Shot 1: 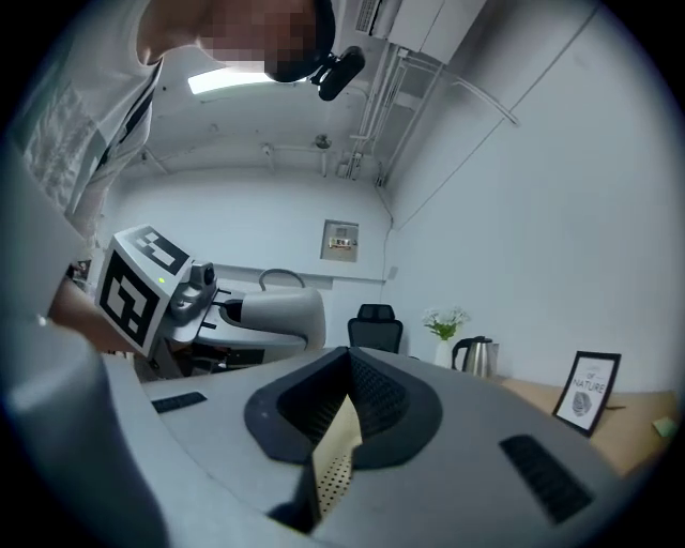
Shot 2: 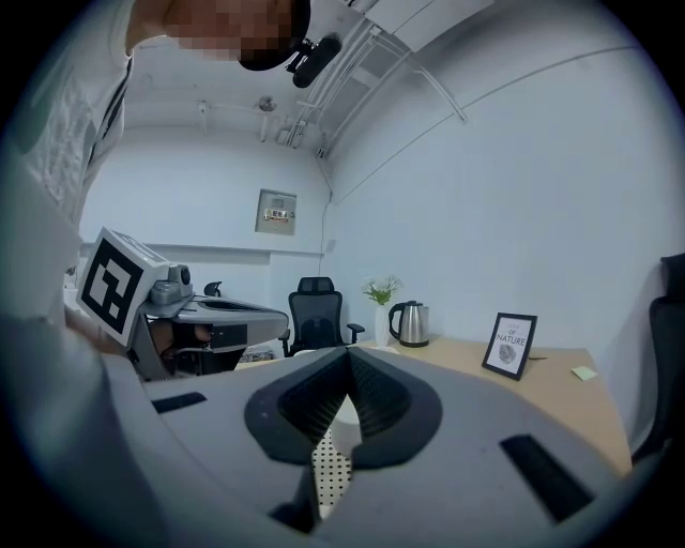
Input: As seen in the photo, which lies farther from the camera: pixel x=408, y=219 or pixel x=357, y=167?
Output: pixel x=357, y=167
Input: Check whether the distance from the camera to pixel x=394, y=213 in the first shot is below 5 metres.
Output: yes
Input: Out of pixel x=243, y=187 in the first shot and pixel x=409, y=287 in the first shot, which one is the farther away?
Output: pixel x=243, y=187 in the first shot
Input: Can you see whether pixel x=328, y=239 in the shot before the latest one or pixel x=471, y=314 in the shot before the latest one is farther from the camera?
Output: pixel x=328, y=239 in the shot before the latest one
